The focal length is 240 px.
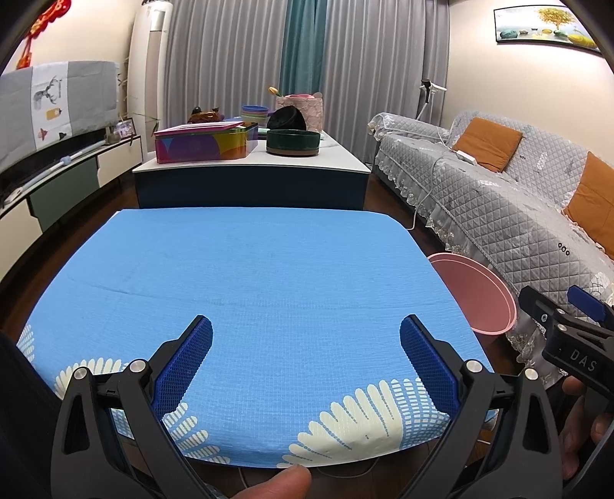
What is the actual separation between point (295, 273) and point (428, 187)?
102.7cm

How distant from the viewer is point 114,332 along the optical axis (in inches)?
8.51

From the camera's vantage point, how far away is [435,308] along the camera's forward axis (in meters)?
0.309

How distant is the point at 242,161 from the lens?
50.1 cm

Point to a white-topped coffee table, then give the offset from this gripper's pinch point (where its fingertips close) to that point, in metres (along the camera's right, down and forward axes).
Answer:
(249, 161), offset (-0.131, -0.236, 0.370)

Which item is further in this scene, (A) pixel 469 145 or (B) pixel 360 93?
(B) pixel 360 93

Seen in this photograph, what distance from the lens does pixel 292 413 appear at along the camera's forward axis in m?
0.185

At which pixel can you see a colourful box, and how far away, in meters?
(203, 144), 0.479 meters

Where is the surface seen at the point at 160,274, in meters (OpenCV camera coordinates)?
(-0.231, 0.038, 0.320)

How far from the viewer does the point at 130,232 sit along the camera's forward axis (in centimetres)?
40.5

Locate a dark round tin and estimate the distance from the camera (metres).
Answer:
(294, 141), 0.543 metres

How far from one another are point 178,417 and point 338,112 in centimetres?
244.9

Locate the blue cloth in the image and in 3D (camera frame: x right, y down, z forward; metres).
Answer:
(249,276), at (-0.085, 0.039, 0.341)

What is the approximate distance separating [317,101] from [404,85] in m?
1.713

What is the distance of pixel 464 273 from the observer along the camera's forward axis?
19.76 inches

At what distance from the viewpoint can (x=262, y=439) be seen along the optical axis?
15.9 centimetres

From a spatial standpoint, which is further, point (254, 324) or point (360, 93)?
point (360, 93)

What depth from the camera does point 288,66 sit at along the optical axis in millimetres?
1713

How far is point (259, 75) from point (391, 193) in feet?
5.378

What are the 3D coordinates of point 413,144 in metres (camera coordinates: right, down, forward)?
(0.671, -0.670, 1.289)

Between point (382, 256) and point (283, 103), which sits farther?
point (283, 103)
